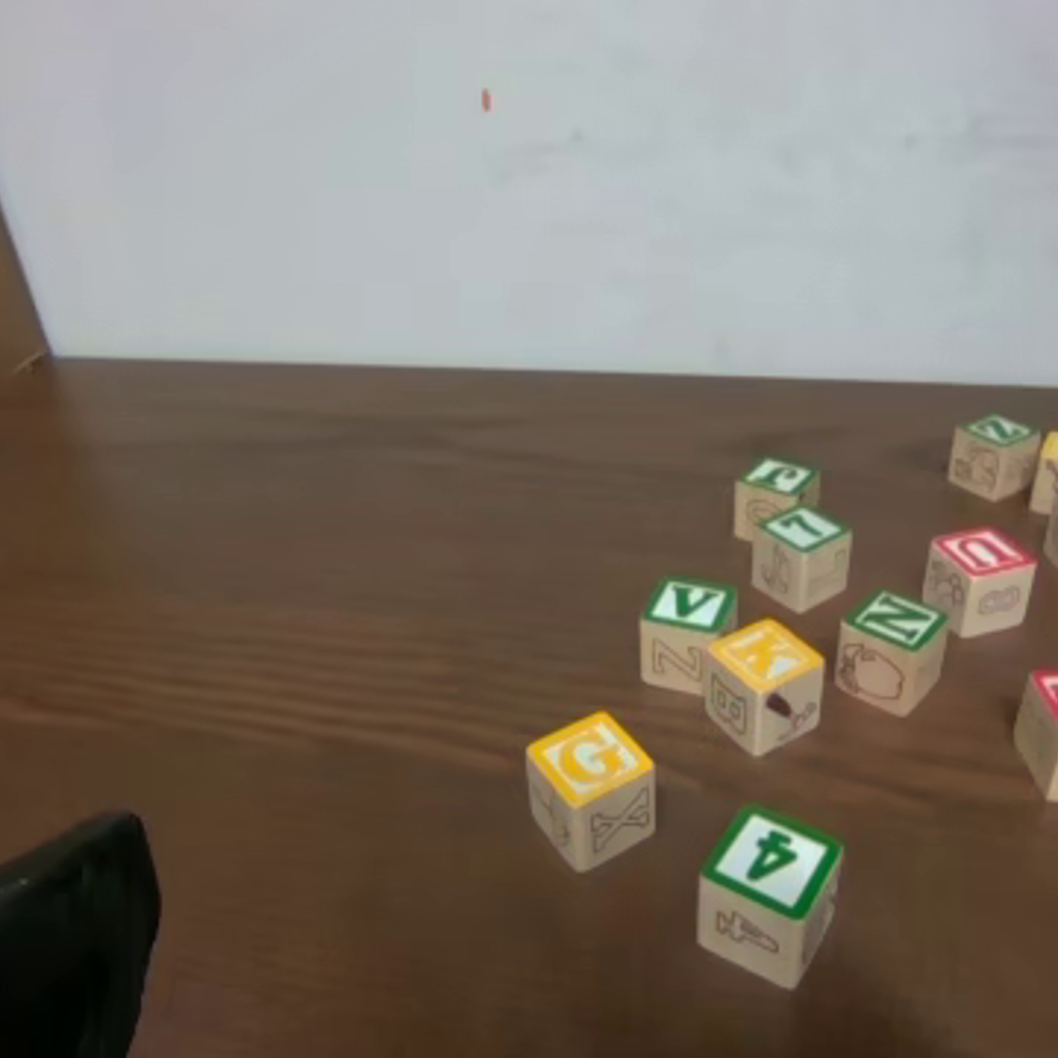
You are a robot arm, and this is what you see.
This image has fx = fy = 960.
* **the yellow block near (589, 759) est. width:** 0.03 metres
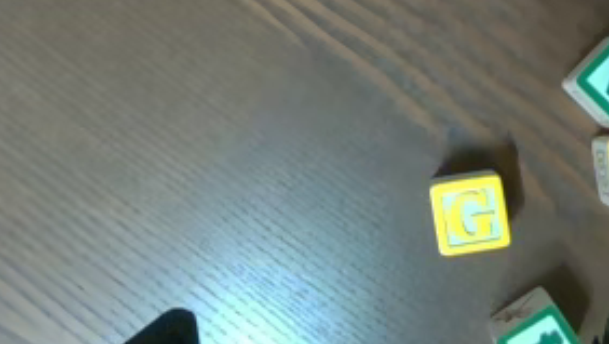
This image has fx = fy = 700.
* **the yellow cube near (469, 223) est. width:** 0.03 metres
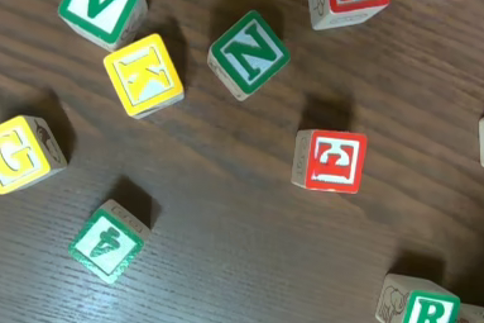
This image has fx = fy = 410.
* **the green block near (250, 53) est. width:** 0.03 metres
